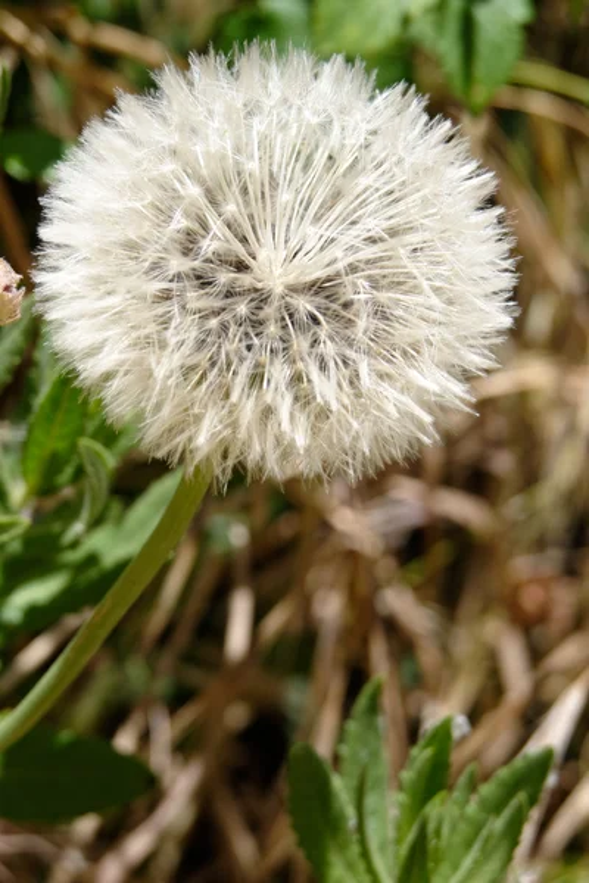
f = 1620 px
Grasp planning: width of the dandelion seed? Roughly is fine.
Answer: 4 centimetres
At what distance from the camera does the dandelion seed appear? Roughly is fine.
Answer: 15 centimetres
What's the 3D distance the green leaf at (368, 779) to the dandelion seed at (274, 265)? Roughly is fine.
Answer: 6 centimetres
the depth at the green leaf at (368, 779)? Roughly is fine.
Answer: 18 centimetres
